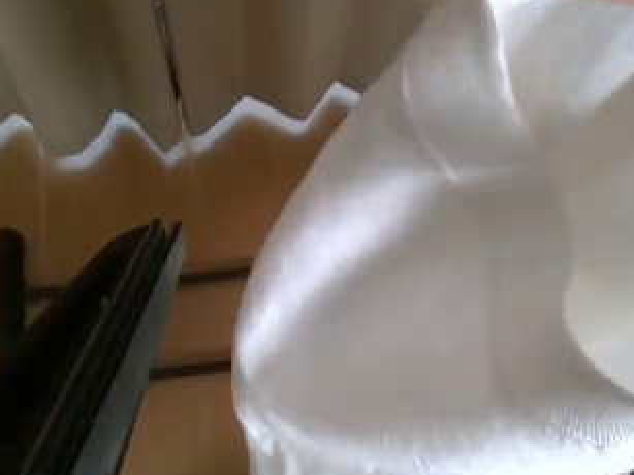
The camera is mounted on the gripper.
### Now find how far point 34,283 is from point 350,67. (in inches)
25.9 in

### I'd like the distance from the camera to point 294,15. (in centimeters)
100.0 cm

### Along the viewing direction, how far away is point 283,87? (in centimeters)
119.7 cm

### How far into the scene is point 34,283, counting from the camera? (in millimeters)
1194 mm

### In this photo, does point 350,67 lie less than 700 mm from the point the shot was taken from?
no

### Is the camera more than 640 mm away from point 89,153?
yes

